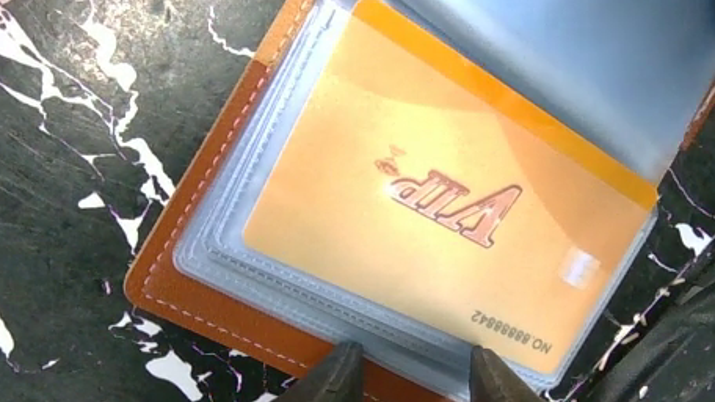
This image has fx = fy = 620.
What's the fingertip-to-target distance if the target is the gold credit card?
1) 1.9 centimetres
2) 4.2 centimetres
2
